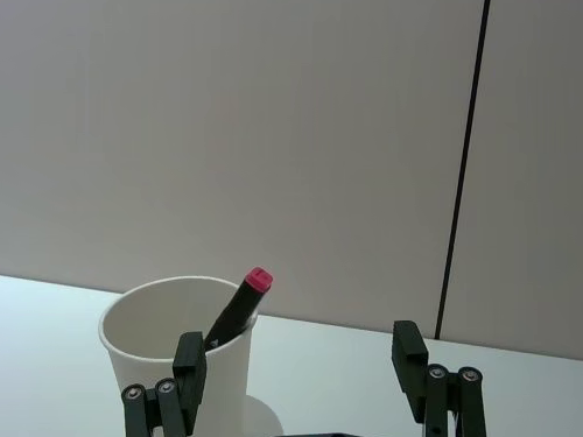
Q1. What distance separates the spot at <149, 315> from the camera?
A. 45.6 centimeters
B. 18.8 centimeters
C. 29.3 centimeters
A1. C

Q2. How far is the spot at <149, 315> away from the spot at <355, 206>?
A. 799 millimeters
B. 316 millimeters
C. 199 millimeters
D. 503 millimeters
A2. C

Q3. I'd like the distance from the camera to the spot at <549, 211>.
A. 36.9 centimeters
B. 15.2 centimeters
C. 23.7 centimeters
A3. A

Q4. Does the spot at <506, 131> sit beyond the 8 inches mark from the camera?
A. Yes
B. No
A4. A

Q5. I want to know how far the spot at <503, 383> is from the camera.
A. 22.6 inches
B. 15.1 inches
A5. B

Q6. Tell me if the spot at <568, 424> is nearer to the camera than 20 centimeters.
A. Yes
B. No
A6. B

